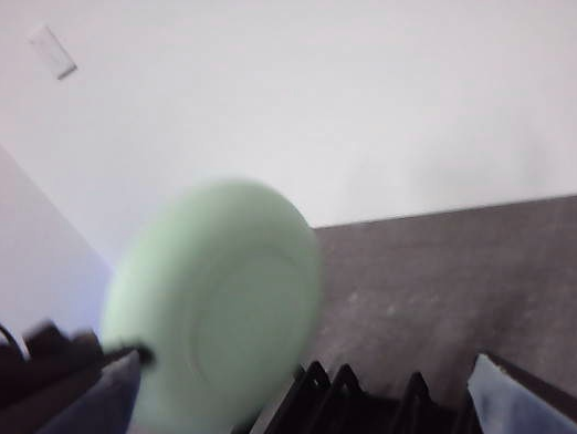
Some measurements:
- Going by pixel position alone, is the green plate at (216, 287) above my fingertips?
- Yes.
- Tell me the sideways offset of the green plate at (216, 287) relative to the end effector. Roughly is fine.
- Left by 6 cm.
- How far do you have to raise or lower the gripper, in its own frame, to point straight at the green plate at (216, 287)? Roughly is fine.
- Down by 6 cm.
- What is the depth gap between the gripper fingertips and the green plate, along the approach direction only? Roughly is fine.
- Roughly 19 cm.
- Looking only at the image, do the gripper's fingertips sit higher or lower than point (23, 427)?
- Higher.
